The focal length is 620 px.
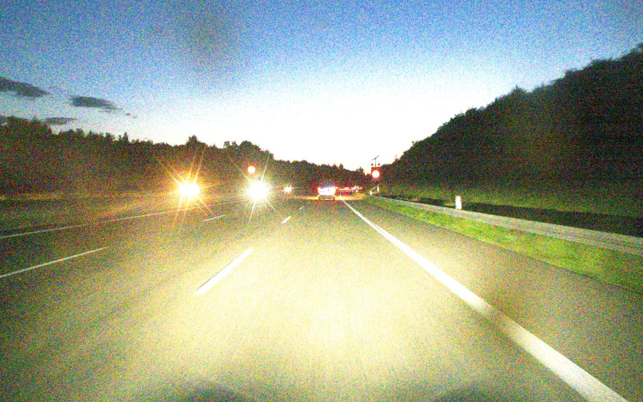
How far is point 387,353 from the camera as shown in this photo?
574cm

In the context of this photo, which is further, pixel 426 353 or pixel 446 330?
pixel 446 330

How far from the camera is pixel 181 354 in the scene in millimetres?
5676

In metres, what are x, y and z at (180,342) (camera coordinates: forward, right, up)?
(6.10, -1.37, -1.32)

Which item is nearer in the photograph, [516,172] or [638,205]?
[638,205]

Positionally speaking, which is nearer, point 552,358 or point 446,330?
point 552,358

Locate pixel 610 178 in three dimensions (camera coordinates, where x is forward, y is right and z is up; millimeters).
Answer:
(24270, 11510, 853)

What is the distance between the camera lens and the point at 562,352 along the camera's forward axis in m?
5.84

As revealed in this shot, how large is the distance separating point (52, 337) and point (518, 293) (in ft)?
20.6

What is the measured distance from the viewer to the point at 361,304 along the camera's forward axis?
808 cm

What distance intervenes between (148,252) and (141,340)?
27.2 ft

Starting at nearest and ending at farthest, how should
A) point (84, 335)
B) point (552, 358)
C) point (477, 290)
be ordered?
point (552, 358) → point (84, 335) → point (477, 290)

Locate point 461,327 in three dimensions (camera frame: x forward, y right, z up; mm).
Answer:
(6916, 1562, -1346)

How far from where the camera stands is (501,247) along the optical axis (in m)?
16.2

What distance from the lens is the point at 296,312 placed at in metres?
7.65

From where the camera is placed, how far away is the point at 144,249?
14.7 m

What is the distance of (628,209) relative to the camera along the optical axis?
18.5 meters

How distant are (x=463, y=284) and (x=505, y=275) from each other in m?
1.41

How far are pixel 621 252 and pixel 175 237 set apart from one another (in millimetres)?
11942

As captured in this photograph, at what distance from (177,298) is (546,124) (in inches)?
1739

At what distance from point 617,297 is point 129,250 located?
10.5 metres

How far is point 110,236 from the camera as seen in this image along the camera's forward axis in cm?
1854

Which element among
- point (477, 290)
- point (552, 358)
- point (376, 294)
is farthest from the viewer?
point (477, 290)
